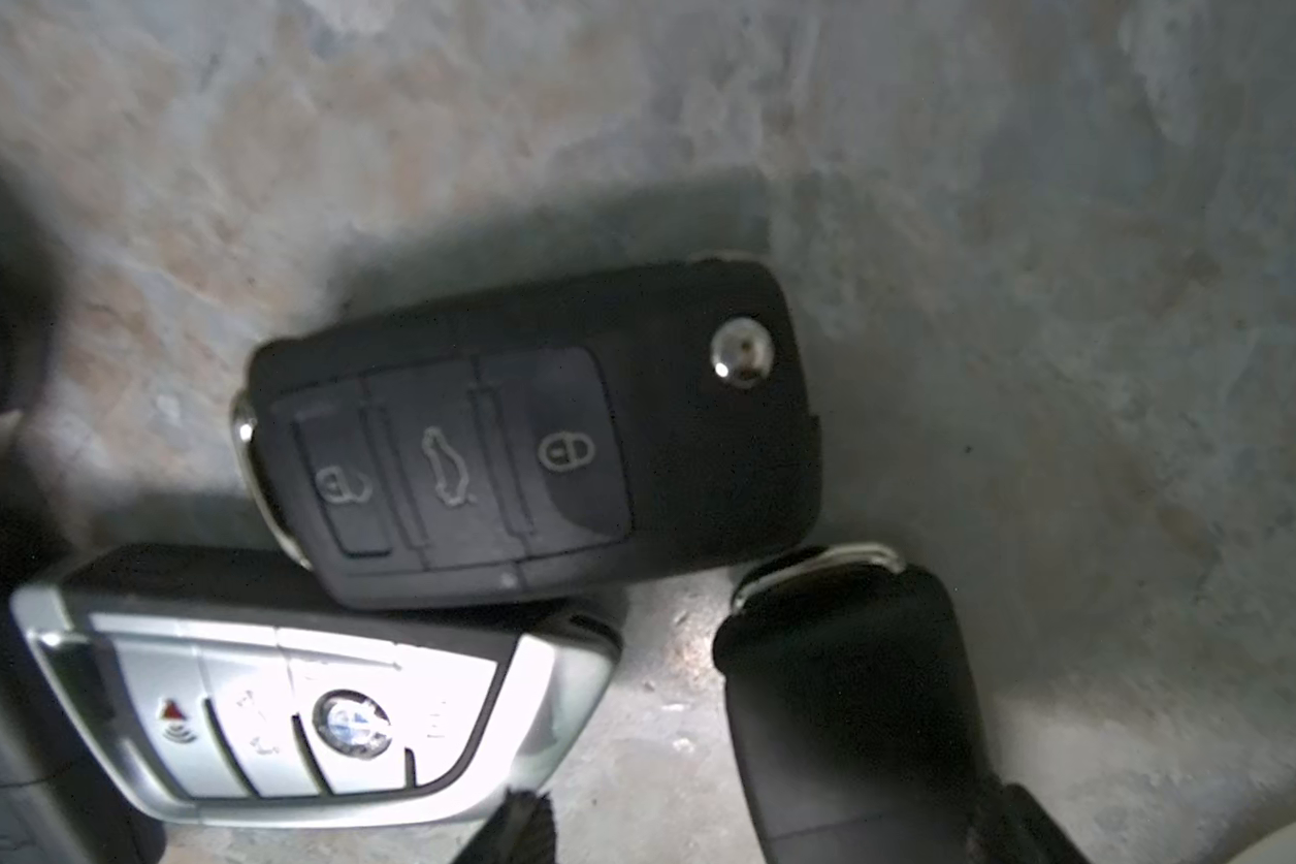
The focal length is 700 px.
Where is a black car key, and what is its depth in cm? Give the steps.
Location: (531, 442)
Endpoints: (254, 494), (805, 390)
Apparent size = sqrt((805 - 254)^2 + (494 - 390)^2) = 561 px
Physical size: about 6.6 cm
Distance from the camera = focal length * physical size / apparent size = 700 * 6.6 / 561 = 8.2 cm
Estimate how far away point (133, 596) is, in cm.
8.9
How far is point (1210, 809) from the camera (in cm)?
11.3
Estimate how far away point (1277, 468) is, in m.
0.096
